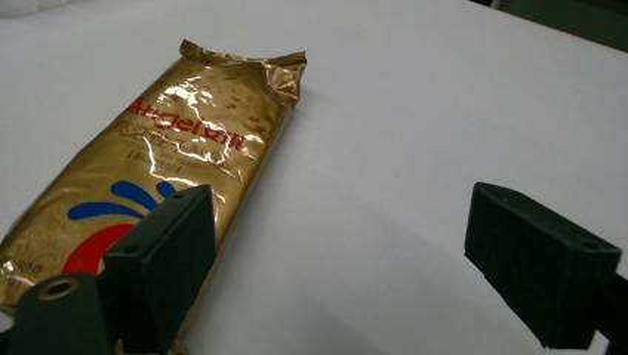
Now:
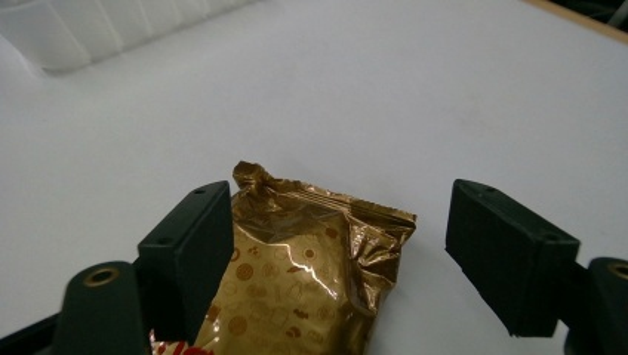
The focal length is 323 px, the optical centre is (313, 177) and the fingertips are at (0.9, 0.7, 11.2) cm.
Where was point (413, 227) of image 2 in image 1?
[305, 61]
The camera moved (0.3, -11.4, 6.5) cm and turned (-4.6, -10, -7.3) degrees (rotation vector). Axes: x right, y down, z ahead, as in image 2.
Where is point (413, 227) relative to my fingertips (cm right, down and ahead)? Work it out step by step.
Match in image 1: (305, 61)
Lens distortion: small
With the camera's turn undone = (305, 61) rotated by (4.6, 10, 7.3) degrees = (380, 32)
Shift in y = 32 - 227 = -195 px
Pixels from centre = 32 - 177 = -145 px
Depth = (focal length * move down - pixels from centre * move ahead) / shift = (323 * (-11.4) - (-145) * 6.5) / (-195) = (-3682.2 - (-942.5)) / (-195) = -2739.7 / (-195) = 14.0 cm
Right of the camera = (x - centre x) * depth / focal length = (413 - 313) * 14.0 / 323 = 4.3 cm
Down from the camera = (y - centre y) * depth / focal length = (227 - 177) * 14.0 / 323 = 2.2 cm
Offset = (right, down, depth) - fingertips = (4.3, 2.2, 14.0) - (0.9, 0.7, 11.2) = (3.4, 1.5, 2.8) cm
Between the fingers? no
